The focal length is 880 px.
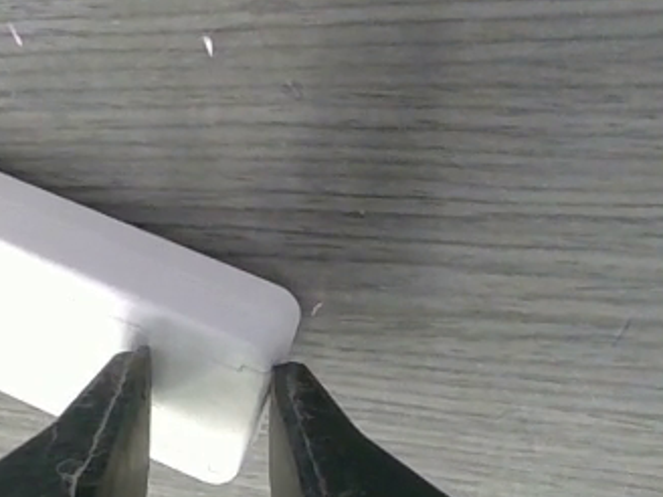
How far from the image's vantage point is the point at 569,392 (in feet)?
0.50

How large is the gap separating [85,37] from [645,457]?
0.388 feet

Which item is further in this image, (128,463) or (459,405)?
(459,405)

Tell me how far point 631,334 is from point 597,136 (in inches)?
1.36

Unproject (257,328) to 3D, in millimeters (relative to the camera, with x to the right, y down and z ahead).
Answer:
(-12, 13, 142)

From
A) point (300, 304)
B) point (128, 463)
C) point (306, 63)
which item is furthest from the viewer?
point (300, 304)

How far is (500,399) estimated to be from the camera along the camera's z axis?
157mm

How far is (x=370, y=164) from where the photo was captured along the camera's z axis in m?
0.14

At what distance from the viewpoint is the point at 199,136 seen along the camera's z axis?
145mm

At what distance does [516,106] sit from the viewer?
0.13 metres

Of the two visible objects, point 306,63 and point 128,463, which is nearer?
point 128,463

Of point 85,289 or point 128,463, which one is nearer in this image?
point 128,463

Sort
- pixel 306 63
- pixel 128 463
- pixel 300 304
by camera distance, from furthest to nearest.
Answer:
pixel 300 304
pixel 306 63
pixel 128 463

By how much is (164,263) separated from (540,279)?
6.2 centimetres

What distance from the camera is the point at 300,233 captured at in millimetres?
150

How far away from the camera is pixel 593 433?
15.6 centimetres

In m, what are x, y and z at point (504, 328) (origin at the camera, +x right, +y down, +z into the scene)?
(0.028, 0.013, 0.150)

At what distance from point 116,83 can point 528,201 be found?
2.70 inches

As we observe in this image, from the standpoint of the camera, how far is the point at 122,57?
141 mm

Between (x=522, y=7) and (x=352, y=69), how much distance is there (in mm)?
25

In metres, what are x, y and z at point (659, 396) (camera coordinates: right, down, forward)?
(0.053, 0.024, 0.149)

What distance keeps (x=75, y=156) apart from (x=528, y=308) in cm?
8.2

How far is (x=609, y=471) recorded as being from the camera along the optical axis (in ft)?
0.52
